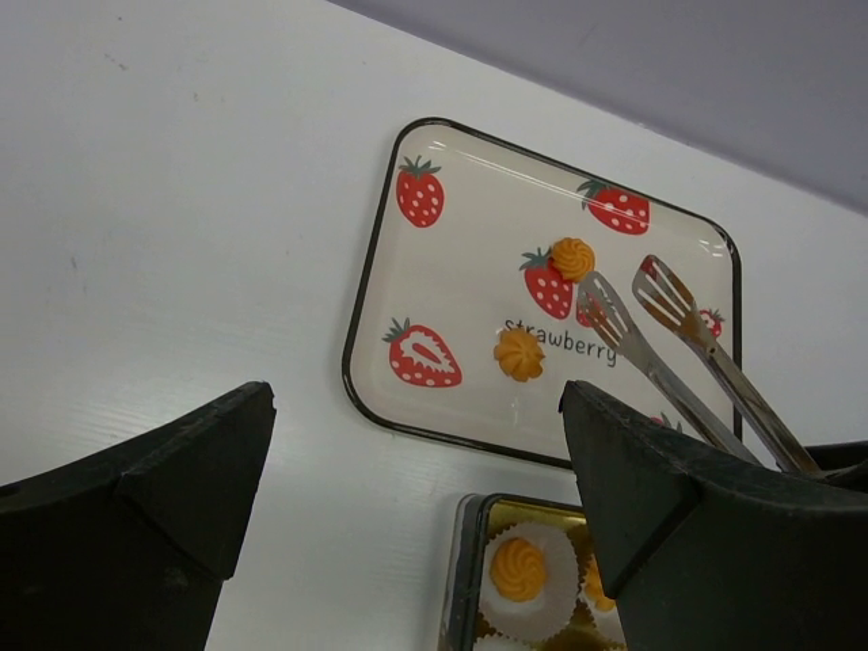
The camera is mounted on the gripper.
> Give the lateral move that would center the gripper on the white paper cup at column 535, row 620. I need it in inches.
2.9 inches to the right
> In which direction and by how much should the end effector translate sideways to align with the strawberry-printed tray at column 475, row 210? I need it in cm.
3.8 centimetres to the right
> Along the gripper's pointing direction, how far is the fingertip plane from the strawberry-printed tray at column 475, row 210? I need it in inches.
11.1 inches
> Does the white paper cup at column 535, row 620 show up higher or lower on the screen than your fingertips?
lower
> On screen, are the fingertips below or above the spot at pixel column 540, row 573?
above
